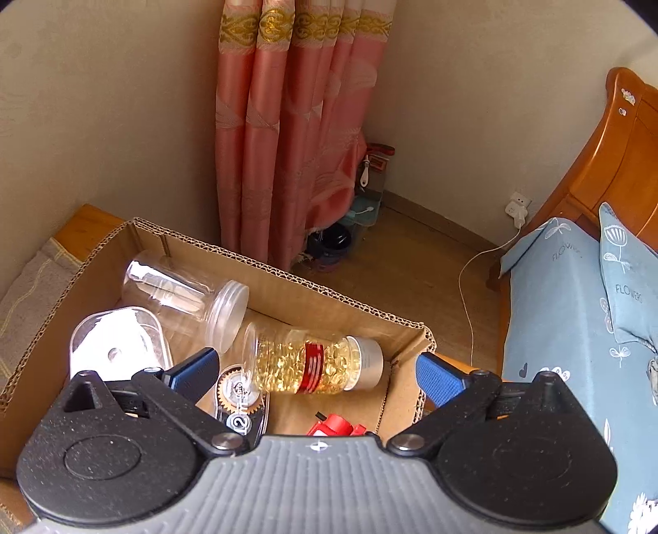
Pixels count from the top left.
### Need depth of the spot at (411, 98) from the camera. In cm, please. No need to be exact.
Estimated at 89 centimeters.

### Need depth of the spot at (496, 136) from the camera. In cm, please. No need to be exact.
I'd estimate 85 centimeters.

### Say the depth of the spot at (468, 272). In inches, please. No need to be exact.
It's roughly 44 inches from the lens.

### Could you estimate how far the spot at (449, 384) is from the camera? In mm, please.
The depth is 103 millimeters.

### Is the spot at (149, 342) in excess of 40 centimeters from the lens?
no

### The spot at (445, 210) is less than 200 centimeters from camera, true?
yes

